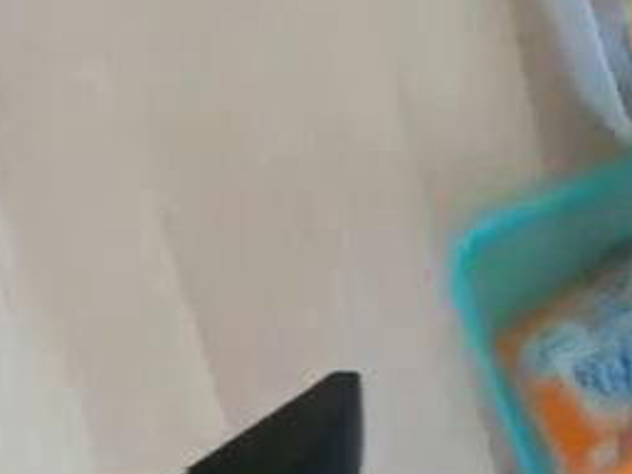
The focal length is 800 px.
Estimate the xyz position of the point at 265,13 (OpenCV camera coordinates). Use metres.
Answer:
(-0.016, -0.077, 0.287)

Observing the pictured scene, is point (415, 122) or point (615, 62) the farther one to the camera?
point (415, 122)

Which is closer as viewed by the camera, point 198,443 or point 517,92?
point 517,92

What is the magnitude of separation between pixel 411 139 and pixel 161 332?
11.5 centimetres

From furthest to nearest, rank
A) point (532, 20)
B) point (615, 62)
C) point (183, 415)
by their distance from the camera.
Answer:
point (183, 415)
point (532, 20)
point (615, 62)

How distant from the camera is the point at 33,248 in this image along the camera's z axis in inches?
11.89

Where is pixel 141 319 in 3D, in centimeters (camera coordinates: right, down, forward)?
(-6.1, 3.0, 30.5)

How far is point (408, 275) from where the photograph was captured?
0.981ft

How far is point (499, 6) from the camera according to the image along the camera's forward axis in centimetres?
28.4

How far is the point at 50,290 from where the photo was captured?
0.997ft

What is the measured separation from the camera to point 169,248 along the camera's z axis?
301 millimetres

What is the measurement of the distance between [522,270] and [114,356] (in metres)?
0.154

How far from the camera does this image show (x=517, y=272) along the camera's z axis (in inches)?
11.68

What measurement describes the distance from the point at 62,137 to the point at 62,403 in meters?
0.097

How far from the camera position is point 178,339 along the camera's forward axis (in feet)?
1.002

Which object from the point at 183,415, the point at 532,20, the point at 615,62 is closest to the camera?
the point at 615,62

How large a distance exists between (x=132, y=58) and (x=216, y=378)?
118 mm

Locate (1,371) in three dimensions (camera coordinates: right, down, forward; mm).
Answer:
(-111, 49, 309)

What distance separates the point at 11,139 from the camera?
297mm

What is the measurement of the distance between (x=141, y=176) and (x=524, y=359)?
5.82 inches

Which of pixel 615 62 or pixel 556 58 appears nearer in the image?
pixel 615 62

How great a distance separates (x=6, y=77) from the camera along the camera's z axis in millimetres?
294

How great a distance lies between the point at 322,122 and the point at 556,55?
0.088 m
